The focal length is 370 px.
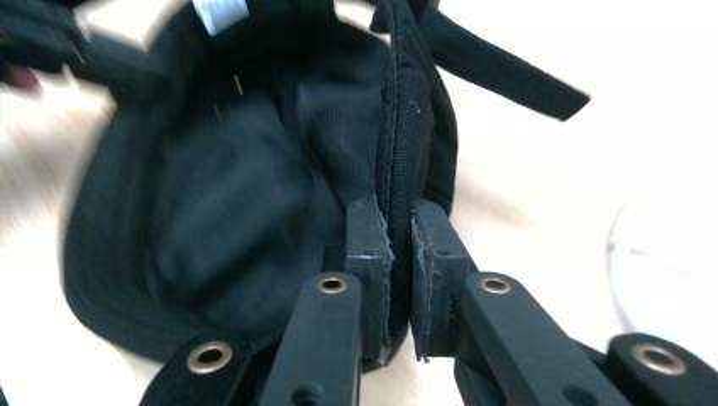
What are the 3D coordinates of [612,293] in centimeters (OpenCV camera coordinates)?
(9.9, 3.5, 14.2)

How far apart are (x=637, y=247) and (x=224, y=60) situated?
219mm

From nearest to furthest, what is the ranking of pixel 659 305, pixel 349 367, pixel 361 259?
pixel 349 367 < pixel 361 259 < pixel 659 305

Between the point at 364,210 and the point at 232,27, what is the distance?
15.1 cm

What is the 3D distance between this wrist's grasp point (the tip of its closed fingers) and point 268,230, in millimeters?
64

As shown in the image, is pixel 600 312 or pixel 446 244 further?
pixel 600 312

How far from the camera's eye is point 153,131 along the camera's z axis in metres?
0.175

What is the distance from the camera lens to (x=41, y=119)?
248 mm

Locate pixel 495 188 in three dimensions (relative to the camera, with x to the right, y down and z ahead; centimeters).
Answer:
(6.6, -0.7, 17.5)

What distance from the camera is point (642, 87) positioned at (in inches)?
7.85

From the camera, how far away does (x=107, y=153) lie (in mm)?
169

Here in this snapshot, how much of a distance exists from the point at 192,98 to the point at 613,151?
0.708ft

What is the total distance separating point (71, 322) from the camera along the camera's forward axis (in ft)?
0.534

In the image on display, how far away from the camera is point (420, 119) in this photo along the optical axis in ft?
0.360

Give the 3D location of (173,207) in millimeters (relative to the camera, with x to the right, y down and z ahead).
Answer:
(-86, 2, 172)

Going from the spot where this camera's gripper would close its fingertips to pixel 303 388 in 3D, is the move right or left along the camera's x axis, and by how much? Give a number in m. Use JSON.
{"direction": "left", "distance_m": 0.016}

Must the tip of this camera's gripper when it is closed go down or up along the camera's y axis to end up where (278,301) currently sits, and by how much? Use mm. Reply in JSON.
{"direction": "down", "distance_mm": 32}

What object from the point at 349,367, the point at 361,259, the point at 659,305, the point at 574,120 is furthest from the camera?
the point at 574,120

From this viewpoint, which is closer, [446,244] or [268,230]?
[446,244]

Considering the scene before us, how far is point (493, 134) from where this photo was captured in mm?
193

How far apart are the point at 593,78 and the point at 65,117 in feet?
1.095

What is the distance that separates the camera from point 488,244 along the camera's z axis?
159mm

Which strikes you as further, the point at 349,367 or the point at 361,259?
the point at 361,259

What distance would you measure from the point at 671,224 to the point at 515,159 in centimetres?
6.8

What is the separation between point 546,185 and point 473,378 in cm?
13.1

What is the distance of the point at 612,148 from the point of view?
180mm

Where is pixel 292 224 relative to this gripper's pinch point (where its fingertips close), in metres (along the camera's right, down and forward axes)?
(-0.037, 0.000, 0.046)
